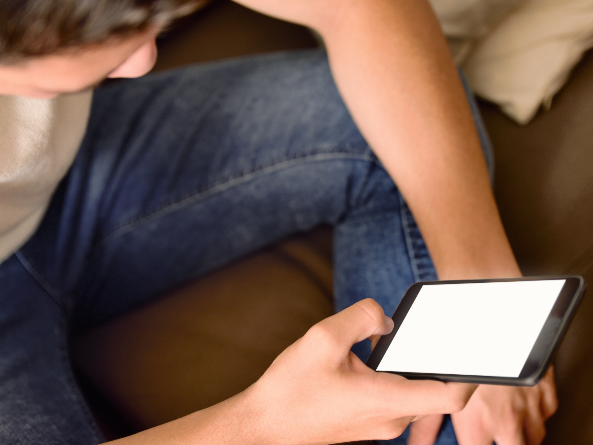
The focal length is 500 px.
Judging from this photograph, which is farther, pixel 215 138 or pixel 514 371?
pixel 215 138

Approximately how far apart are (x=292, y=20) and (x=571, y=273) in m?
0.51

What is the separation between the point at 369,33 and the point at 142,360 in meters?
0.56

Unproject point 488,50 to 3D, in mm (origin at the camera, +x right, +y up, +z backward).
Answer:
(328, 293, -844)

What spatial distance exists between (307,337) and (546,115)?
0.59 m

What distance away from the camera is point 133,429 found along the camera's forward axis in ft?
2.25

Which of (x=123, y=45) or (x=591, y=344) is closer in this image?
(x=123, y=45)

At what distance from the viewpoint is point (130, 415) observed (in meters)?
0.69

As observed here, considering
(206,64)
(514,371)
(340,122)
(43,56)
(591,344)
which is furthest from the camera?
(206,64)

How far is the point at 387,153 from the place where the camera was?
2.19 feet

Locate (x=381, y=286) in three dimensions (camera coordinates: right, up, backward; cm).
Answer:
(11, -9, -66)

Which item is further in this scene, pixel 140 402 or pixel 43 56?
pixel 140 402

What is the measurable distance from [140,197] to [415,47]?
439 mm

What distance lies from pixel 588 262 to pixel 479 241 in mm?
163

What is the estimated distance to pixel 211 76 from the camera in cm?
81

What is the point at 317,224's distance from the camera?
0.79 m

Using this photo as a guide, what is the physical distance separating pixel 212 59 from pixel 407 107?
509 millimetres

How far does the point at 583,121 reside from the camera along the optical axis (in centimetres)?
73

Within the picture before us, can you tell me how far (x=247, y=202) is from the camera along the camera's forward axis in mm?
732

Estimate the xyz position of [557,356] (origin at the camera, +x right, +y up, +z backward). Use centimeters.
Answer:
(34, -17, -64)

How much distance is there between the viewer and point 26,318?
2.10 ft

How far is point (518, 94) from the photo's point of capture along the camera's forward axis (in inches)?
30.9

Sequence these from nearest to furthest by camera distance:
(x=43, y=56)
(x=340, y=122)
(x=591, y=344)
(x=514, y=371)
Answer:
(x=43, y=56)
(x=514, y=371)
(x=591, y=344)
(x=340, y=122)
